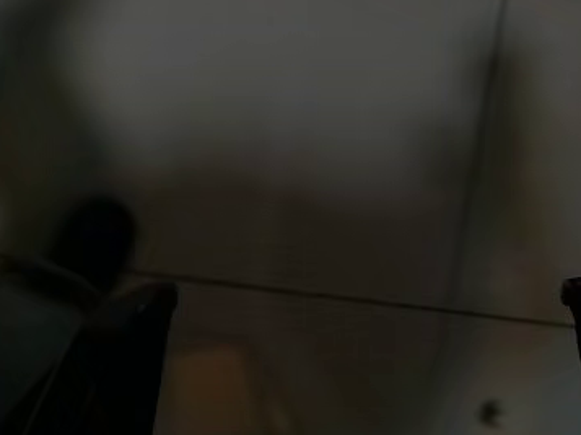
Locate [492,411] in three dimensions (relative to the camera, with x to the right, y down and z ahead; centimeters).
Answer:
(23.7, 22.6, 76.5)

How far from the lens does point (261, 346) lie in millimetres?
697

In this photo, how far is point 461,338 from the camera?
0.744 metres

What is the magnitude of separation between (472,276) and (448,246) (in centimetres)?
4.6

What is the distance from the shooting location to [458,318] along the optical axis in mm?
739

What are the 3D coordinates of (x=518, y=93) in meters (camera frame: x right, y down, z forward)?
(0.250, -0.137, 0.708)

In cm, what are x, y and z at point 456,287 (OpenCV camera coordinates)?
(18.6, 7.7, 73.0)

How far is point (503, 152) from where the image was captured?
0.716m

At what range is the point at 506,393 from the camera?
76.5cm

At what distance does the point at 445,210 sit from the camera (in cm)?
71.3

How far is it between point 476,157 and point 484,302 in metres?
0.165

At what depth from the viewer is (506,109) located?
2.324ft

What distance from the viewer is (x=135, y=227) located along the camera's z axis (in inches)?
25.67

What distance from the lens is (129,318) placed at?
9.4 centimetres
